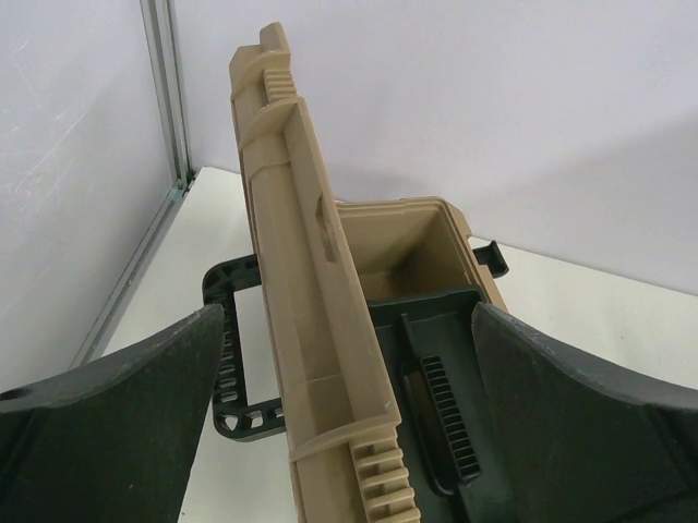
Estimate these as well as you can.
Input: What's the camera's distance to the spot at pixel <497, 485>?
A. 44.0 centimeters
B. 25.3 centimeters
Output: A.
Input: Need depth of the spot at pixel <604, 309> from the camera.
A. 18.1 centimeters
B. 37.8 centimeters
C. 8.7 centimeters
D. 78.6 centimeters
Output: D.
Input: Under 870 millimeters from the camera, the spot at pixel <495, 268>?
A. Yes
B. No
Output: A.
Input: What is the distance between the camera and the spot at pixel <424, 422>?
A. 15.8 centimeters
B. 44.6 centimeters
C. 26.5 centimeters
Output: B.
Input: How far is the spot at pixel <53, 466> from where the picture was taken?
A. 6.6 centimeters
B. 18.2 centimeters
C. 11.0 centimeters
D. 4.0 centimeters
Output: A.
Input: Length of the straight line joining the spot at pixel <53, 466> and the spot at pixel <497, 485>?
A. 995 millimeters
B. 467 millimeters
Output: B.
